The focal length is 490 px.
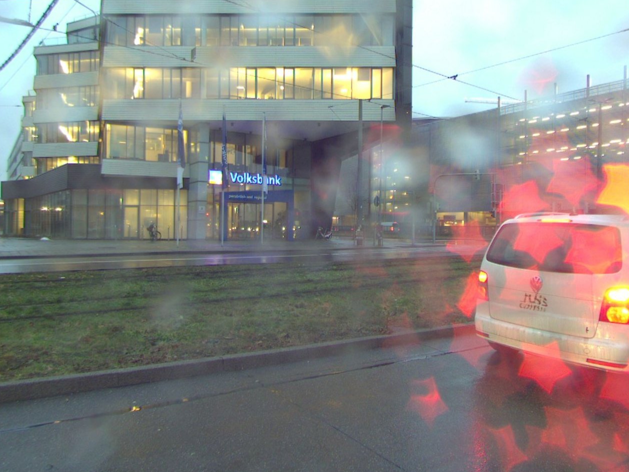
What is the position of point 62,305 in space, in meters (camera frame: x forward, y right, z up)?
(7.55, -3.98, -1.05)

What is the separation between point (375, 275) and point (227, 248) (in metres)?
11.0

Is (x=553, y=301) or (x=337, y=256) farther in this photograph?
(x=337, y=256)

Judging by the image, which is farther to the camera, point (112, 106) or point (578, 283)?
point (112, 106)

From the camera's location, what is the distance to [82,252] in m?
18.1

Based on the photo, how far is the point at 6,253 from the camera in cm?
1659

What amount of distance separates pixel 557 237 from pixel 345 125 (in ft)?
110

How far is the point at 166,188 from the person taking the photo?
37314 mm

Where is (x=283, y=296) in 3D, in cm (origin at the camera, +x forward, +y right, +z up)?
(829, -54, -97)

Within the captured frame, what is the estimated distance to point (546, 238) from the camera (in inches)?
194

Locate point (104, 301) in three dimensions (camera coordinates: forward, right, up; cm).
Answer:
(785, -342, -103)

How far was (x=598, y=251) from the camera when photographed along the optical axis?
4625 mm

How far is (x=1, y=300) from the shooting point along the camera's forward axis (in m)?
7.89

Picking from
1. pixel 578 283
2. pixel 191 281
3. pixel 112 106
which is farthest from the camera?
pixel 112 106

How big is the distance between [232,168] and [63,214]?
1382 cm

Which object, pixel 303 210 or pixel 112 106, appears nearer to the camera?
pixel 112 106

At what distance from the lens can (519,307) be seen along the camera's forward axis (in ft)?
16.4

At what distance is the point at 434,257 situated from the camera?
63.2ft

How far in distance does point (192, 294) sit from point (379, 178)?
2474cm

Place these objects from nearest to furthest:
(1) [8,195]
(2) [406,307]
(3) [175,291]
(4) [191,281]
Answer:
(2) [406,307] → (3) [175,291] → (4) [191,281] → (1) [8,195]

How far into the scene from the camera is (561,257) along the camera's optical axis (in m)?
4.86

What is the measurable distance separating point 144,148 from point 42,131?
22310 mm

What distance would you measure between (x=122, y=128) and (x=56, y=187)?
9740 mm
